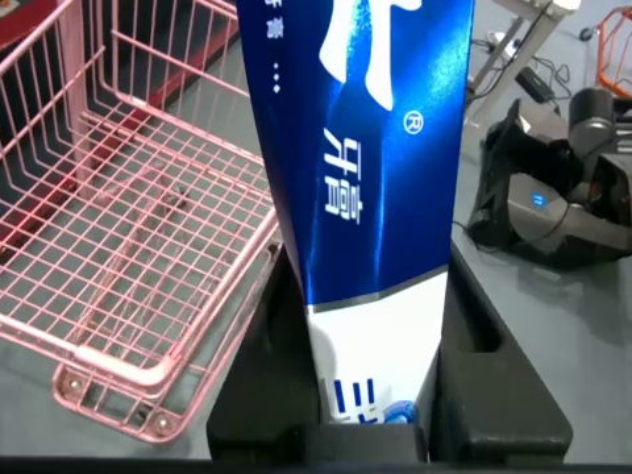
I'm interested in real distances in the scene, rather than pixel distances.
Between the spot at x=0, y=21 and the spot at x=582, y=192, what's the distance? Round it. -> 161 centimetres
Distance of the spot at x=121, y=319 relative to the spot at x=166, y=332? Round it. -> 12 centimetres
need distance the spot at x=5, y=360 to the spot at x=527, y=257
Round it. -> 155 centimetres
